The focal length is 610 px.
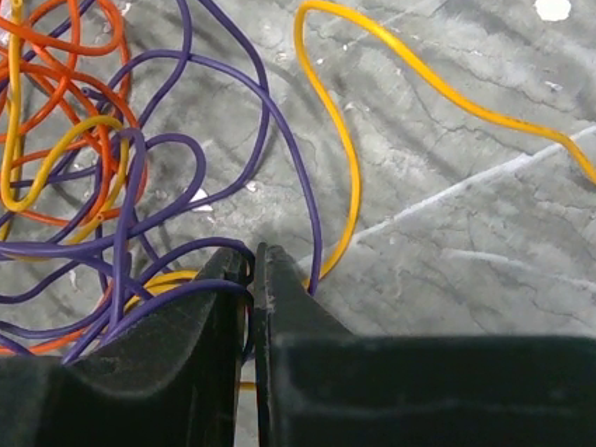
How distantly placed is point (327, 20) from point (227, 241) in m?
0.060

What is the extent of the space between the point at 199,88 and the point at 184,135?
13 mm

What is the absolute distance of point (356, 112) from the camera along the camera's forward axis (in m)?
0.143

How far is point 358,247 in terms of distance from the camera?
0.149 metres

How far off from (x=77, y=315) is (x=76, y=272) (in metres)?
0.013

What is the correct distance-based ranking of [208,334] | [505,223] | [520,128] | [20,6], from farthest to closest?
[20,6] → [505,223] → [520,128] → [208,334]

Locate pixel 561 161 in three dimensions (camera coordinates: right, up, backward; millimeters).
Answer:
(57, 13, -133)

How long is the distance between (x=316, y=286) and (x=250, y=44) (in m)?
0.062

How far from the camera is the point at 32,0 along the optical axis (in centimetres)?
16.2

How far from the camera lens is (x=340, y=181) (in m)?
0.147

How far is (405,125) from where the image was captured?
0.461 ft

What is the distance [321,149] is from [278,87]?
0.061 feet

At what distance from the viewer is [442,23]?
134mm

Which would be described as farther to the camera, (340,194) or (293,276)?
(340,194)

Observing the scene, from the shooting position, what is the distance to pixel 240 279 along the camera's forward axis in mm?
132

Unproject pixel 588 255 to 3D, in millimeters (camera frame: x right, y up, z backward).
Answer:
(63, -7, -135)

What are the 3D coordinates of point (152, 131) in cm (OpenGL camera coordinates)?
(-3.9, 2.5, -15.9)

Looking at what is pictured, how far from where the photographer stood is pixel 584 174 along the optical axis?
0.433 feet

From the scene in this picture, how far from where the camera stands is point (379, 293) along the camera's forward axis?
150mm

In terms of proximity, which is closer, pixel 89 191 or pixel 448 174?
pixel 448 174

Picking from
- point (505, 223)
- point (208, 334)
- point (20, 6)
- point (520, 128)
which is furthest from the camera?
point (20, 6)

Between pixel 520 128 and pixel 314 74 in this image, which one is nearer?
pixel 520 128
